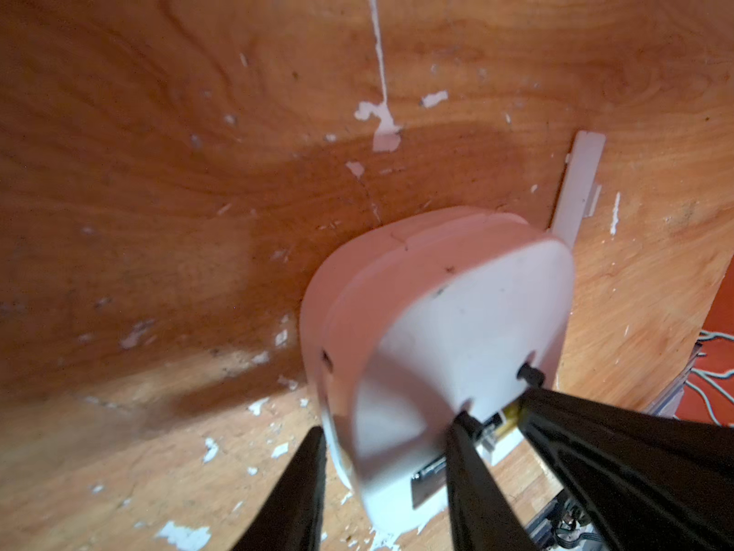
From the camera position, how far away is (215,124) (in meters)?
0.071

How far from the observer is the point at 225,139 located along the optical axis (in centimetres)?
7.3

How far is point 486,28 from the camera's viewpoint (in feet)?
0.311

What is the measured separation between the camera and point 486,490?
6.9cm

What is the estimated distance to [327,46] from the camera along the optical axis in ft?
0.248

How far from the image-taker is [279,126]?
77mm

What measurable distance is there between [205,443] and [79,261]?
60 mm

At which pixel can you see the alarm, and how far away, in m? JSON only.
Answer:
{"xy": [441, 309], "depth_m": 0.073}

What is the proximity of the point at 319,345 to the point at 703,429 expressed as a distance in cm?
10.4

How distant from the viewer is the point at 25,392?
0.073 m

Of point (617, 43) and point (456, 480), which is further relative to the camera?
point (617, 43)

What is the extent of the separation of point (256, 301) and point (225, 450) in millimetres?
49

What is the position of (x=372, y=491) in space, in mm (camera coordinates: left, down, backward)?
(-2, 55, -85)

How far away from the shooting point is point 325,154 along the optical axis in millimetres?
85

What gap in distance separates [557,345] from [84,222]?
5.55 inches

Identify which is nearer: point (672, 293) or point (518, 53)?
point (518, 53)

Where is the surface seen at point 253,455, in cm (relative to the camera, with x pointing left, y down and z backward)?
(3.8, 5.7, -11.0)

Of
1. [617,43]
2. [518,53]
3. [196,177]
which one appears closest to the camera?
[196,177]
